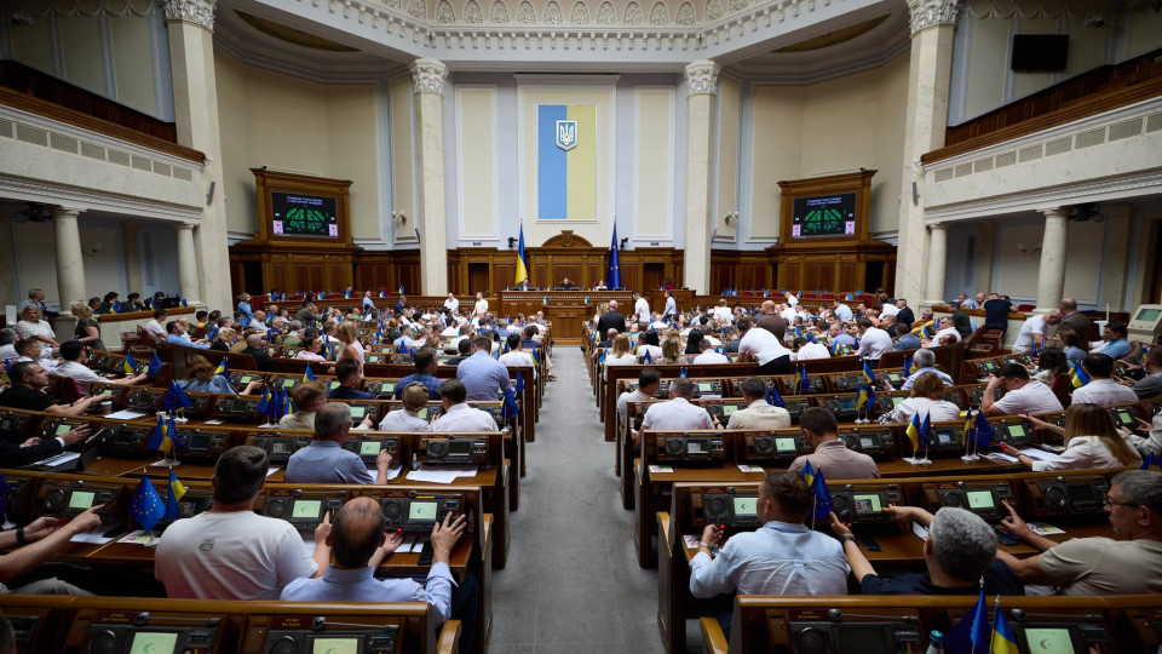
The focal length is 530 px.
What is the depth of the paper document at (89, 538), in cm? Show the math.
Opposite edges: (72, 536), (112, 539)
Physical size ≈ 20.4 cm
Size in the image = √((112 - 72)² + (539 - 536)²) = 40 px
Distance = focal length × physical size / size in the image = 530 × 20.4 / 40 = 270.3 cm
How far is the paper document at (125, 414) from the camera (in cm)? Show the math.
Opposite edges: (105, 415), (146, 414)
Physical size ≈ 37.0 cm
Size in the image = √((146 - 105)² + (415 - 414)²) = 41 px
Distance = focal length × physical size / size in the image = 530 × 37.0 / 41 = 478.3 cm
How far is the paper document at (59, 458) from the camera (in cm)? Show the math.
Opposite edges: (33, 463), (80, 453)
Physical size ≈ 34.4 cm
Size in the image = √((80 - 33)² + (463 - 453)²) = 48 px
Distance = focal length × physical size / size in the image = 530 × 34.4 / 48 = 379.8 cm
